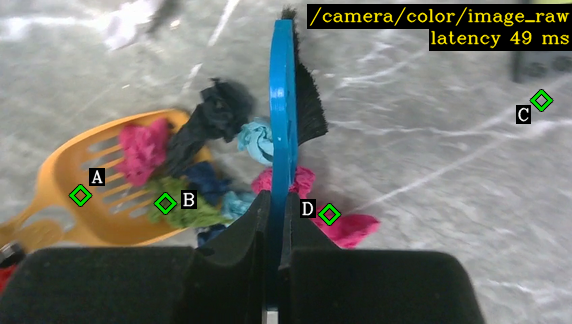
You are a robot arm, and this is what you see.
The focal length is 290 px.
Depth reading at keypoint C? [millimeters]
210 millimeters
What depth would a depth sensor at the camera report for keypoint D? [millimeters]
257 millimeters
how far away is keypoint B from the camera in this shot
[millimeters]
234 millimeters
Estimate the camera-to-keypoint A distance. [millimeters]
218 millimeters
